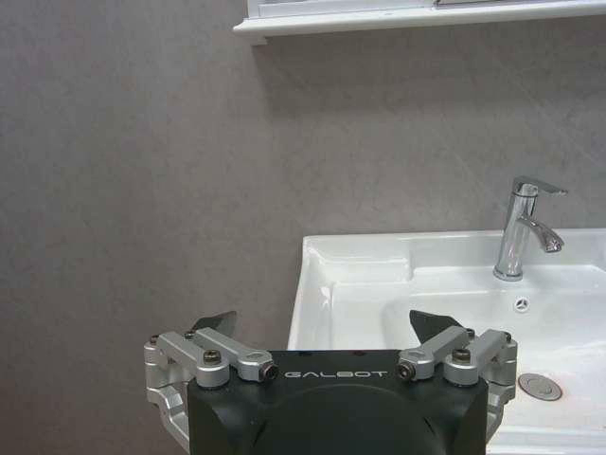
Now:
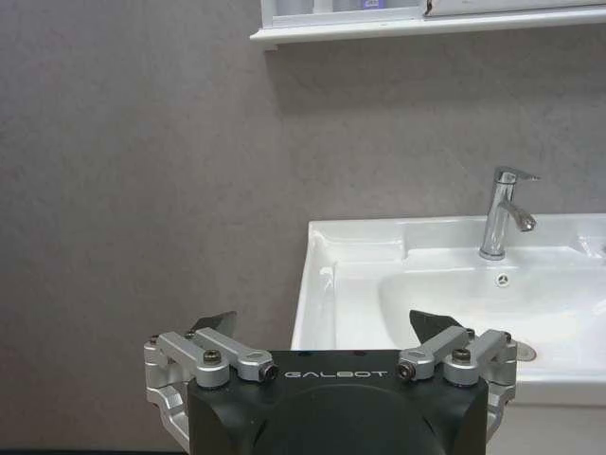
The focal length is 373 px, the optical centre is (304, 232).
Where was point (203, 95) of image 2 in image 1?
[184, 95]
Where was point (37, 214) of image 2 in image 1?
[3, 227]
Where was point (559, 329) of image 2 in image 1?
[586, 361]
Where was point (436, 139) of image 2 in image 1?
[446, 146]
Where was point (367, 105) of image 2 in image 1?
[369, 107]
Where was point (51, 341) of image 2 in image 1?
[23, 363]
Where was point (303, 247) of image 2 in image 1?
[297, 265]
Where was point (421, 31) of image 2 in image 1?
[430, 22]
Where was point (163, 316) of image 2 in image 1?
[144, 337]
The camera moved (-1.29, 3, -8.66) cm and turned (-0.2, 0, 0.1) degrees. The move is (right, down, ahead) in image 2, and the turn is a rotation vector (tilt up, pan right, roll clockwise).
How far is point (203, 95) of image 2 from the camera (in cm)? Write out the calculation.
In image 1: (184, 95)
Lens distortion: small
Corrected for the turn = (184, 95) rotated by (0.2, 0, -0.1) degrees = (184, 94)
Parallax in x = 184 − 203 = -19 px
Pixels from centre = 184 − 304 = -120 px
Depth = (focal length × move right − pixels from centre × move ahead) / parallax = (373 × (-1.29) − (-120) × (-8.66)) / (-19) = (-481.17 − 1039.2) / (-19) = -1520.37 / (-19) = 80.0 cm
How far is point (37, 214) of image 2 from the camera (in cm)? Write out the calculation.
In image 1: (3, 227)
Lens distortion: small
Corrected for the turn = (3, 227) rotated by (0.2, 0, -0.1) degrees = (3, 226)
Parallax in x = 3 − 37 = -34 px
Pixels from centre = 3 − 304 = -301 px
Depth = (focal length × move right − pixels from centre × move ahead) / parallax = (373 × (-1.29) − (-301) × (-8.66)) / (-34) = (-481.17 − 2606.66) / (-34) = -3087.83 / (-34) = 90.8 cm
